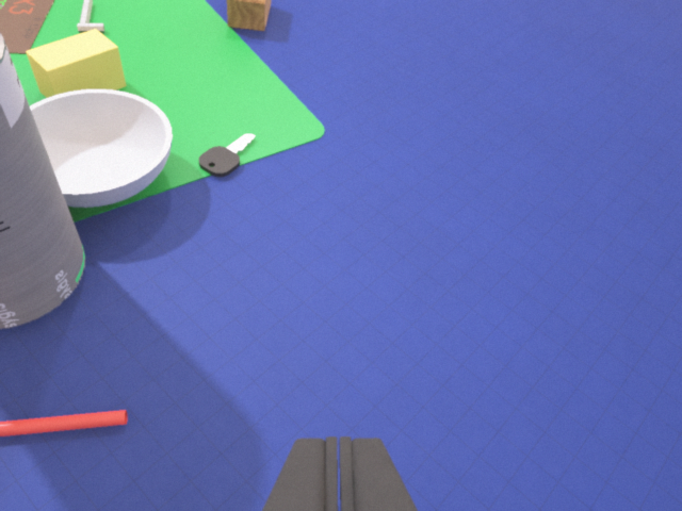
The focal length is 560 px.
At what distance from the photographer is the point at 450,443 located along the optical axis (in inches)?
9.57

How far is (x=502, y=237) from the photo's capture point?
32.4 centimetres

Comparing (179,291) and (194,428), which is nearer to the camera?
(194,428)

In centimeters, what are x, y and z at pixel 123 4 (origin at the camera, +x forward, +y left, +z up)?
(43.7, 16.9, 19.5)

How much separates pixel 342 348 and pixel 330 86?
0.21m

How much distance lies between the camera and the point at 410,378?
26.1 centimetres

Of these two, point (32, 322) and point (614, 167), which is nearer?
point (32, 322)

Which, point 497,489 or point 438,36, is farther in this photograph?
point 438,36

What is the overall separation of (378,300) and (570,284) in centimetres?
10.9

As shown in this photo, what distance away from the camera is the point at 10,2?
16.52 inches

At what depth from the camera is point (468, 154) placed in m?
0.37

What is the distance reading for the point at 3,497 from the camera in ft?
0.69

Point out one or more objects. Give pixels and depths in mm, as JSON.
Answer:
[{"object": "card", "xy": [22, 22], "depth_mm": 405}, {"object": "hex key", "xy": [85, 19], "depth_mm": 408}, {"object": "bowl", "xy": [102, 144], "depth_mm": 330}, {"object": "block", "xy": [77, 65], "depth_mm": 339}]

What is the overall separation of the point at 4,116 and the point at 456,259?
0.22 m

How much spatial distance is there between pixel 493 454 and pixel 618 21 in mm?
446

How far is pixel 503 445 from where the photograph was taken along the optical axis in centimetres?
24.5

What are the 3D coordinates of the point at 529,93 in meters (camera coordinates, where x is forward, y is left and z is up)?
(0.423, -0.141, 0.122)

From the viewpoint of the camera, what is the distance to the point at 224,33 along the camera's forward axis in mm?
427
